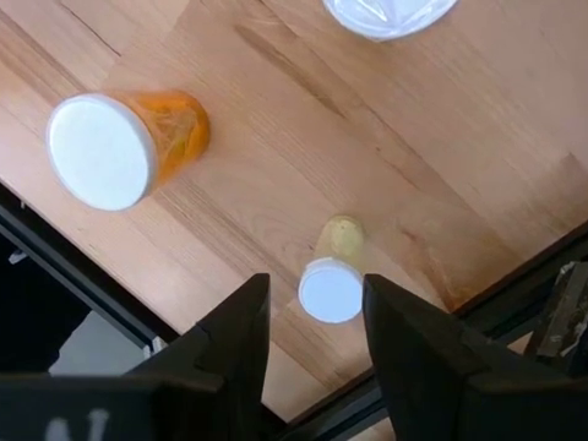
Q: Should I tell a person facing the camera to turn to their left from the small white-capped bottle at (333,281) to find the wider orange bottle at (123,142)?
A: No
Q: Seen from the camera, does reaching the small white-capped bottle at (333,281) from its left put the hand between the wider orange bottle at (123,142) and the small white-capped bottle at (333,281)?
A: Yes
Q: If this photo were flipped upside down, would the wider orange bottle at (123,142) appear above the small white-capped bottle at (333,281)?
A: No
